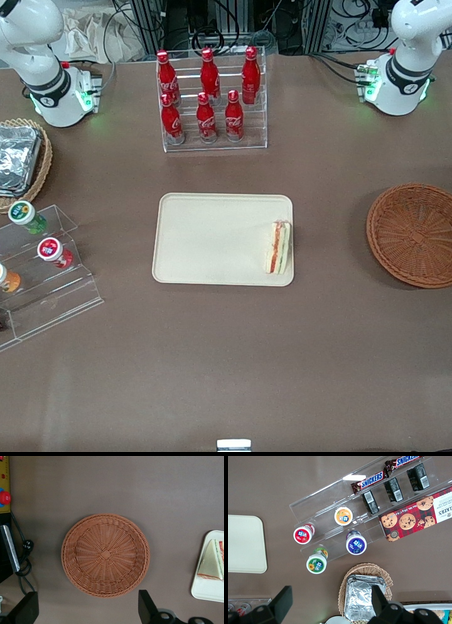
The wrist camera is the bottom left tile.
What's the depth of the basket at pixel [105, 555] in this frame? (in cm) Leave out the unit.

61.1

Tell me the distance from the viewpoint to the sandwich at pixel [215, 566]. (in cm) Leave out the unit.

55.2

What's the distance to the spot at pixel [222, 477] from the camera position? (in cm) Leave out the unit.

56.1

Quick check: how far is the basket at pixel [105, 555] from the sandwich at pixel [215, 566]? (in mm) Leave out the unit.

362

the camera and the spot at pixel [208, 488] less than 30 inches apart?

Yes

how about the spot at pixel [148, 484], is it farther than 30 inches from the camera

No

